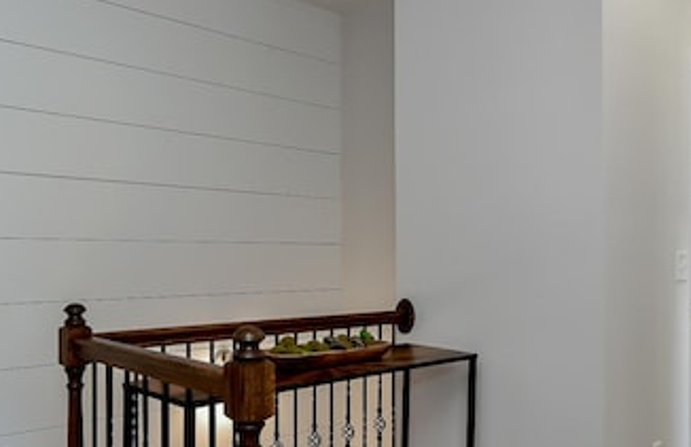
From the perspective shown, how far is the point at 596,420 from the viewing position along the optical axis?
2.41 meters

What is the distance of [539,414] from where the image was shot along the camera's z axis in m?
2.56

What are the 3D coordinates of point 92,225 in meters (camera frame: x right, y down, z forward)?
(-1.22, 0.01, 3.03)

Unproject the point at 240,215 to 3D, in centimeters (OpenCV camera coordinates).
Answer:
(-61, -4, 370)

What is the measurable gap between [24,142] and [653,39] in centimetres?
269

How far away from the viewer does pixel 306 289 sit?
13.3 ft

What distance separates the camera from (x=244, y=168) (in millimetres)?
3737

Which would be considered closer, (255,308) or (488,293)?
(488,293)

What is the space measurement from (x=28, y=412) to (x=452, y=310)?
1913 mm

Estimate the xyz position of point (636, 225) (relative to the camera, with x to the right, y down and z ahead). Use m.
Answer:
(1.11, 0.02, 2.65)

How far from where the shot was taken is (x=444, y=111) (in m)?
2.93

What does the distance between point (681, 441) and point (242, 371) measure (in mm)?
2407

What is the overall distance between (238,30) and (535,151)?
6.30 feet

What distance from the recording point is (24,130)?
2831mm

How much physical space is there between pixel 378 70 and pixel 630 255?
2063 millimetres

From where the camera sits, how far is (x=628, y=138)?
2.62 metres

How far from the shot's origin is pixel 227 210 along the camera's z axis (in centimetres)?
363

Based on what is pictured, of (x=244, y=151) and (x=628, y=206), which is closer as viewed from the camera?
(x=628, y=206)

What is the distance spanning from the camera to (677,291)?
2970 millimetres

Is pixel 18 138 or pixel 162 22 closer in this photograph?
pixel 18 138

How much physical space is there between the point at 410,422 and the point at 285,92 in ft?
6.82

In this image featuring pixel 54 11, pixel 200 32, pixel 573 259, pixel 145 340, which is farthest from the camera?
pixel 200 32

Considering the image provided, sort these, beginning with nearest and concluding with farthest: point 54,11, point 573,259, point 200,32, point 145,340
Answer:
point 145,340, point 573,259, point 54,11, point 200,32
